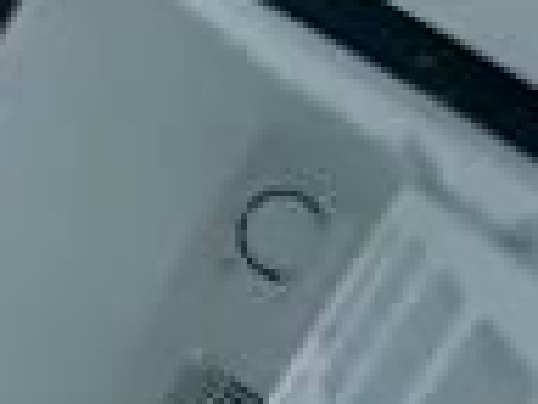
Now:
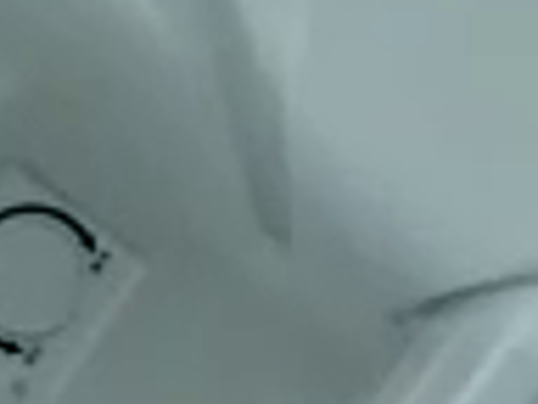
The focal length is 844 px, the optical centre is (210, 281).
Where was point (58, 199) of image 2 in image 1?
[297, 184]
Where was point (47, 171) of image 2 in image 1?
[289, 169]
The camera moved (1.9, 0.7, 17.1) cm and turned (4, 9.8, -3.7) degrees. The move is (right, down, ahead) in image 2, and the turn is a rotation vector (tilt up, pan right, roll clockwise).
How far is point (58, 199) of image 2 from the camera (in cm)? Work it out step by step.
Same point in image 1: (297, 184)
Lens distortion: small
With the camera's turn undone = (297, 184) rotated by (-4, -9.8, 3.7) degrees = (156, 245)
Parallax in x = 156 - 58 = 98 px
Pixels from centre = 156 - 210 = -54 px
Depth = (focal length × move right - pixels from centre × move ahead) / parallax = (844 × 1.9 - (-54) × 17.1) / 98 = (1603.6 - (-923.4)) / 98 = 2527 / 98 = 25.8 cm
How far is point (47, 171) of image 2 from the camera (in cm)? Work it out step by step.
Same point in image 1: (289, 169)
Lens distortion: small
With the camera's turn undone = (289, 169) rotated by (-4, -9.8, 3.7) degrees = (149, 229)
Parallax in x = 149 - 47 = 102 px
Pixels from centre = 149 - 210 = -61 px
Depth = (focal length × move right - pixels from centre × move ahead) / parallax = (844 × 1.9 - (-61) × 17.1) / 102 = (1603.6 - (-1043.1)) / 102 = 2646.7 / 102 = 25.9 cm
